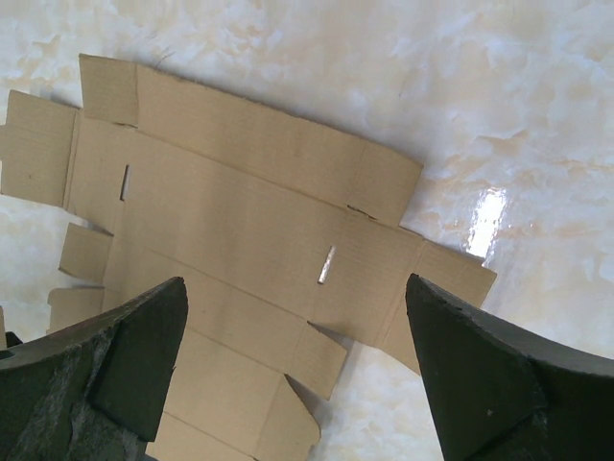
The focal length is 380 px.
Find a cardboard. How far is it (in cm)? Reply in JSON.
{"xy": [273, 208], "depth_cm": 27.5}
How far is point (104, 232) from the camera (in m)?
0.318
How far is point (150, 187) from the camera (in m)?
0.296
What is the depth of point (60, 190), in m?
0.316
